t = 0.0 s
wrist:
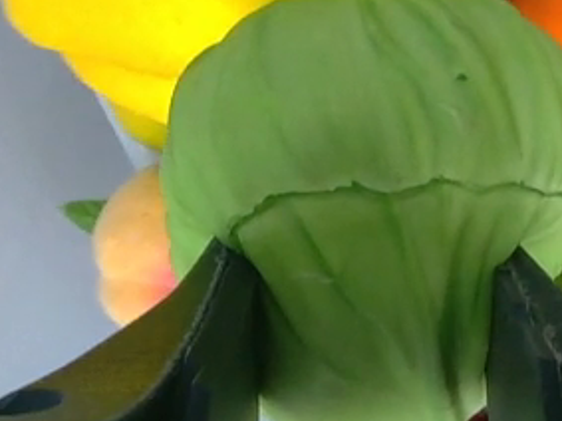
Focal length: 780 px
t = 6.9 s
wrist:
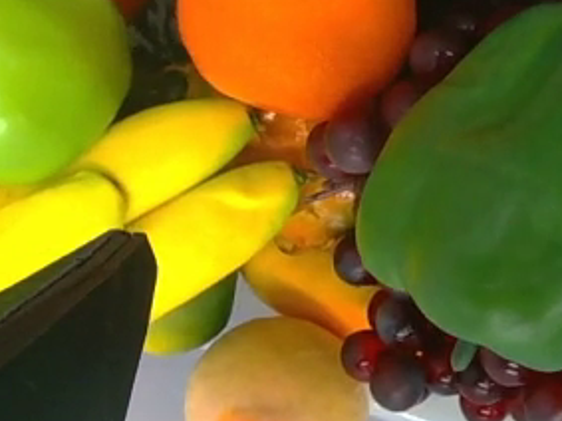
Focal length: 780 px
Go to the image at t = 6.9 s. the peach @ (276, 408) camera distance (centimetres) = 31.3
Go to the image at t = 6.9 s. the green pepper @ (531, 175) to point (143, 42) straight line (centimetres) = 18.1
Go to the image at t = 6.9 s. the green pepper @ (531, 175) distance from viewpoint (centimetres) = 16.7
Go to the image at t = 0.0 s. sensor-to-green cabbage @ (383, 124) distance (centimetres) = 12.2
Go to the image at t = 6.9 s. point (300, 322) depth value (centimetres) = 34.7
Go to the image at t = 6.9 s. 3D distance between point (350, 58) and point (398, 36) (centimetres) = 1.7
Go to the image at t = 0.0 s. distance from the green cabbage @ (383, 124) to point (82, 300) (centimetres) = 33.2
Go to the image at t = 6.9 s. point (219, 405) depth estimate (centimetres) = 32.1
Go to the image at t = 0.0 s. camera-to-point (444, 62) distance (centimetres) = 12.5
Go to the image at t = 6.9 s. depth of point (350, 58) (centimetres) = 22.3
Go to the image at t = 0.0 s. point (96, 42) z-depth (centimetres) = 25.7
